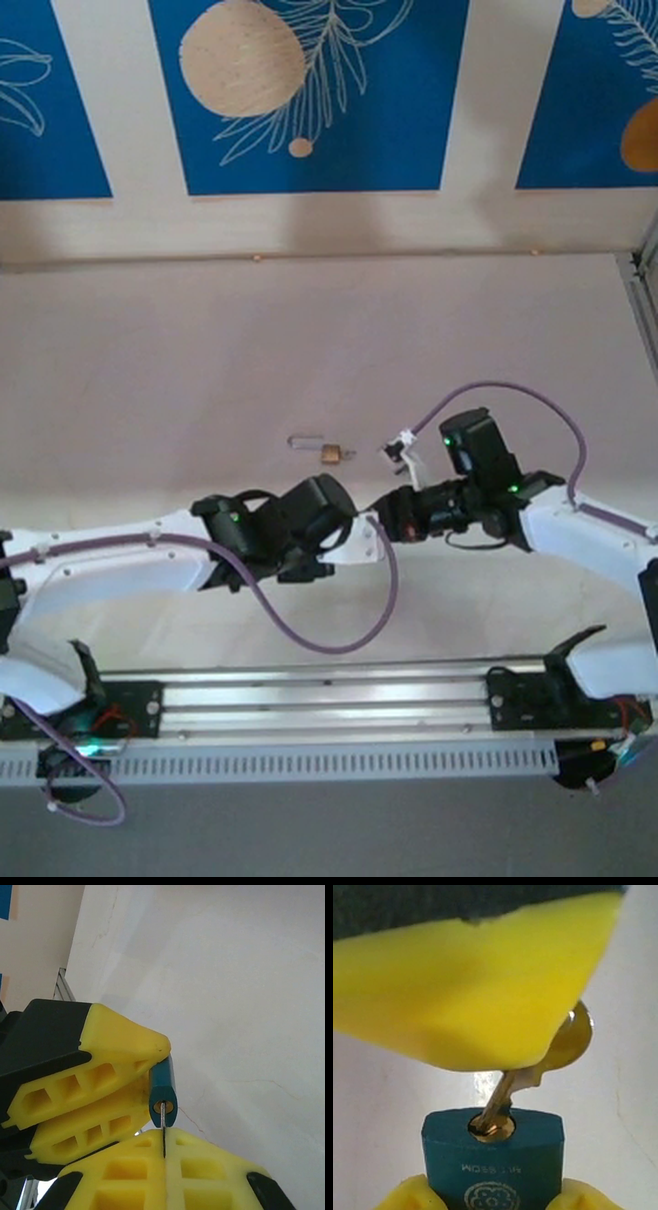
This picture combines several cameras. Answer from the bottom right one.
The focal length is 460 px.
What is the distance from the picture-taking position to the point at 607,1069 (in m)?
0.165

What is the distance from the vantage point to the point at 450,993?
40 mm

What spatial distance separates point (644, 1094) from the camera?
0.160 metres

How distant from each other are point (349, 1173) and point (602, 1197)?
0.176 m

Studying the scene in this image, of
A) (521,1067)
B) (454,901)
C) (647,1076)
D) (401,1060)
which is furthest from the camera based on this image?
(401,1060)

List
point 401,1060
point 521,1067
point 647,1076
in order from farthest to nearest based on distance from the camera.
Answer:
point 401,1060
point 647,1076
point 521,1067

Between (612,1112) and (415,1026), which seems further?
(612,1112)

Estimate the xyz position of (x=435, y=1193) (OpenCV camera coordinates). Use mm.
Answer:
(-11, 27, 84)

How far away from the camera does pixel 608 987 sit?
16.3cm

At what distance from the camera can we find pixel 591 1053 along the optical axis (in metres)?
0.167

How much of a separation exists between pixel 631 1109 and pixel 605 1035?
2.7cm

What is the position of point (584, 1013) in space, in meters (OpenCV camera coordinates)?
(0.013, -0.005, 0.068)

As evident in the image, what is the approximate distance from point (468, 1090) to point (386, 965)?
0.516 feet

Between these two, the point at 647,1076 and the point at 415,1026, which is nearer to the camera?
the point at 415,1026

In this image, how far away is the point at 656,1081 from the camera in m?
0.157

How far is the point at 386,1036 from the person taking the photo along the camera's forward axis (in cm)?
4.9

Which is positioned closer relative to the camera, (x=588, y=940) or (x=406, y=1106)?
(x=588, y=940)

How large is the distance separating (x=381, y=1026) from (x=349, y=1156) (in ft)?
0.660

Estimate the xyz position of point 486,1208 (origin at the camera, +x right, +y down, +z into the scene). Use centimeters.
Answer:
(-0.2, 2.8, 8.1)

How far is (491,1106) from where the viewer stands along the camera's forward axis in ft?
0.257

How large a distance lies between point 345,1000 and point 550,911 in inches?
0.78

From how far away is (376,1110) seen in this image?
218 millimetres

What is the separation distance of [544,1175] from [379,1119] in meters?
0.153
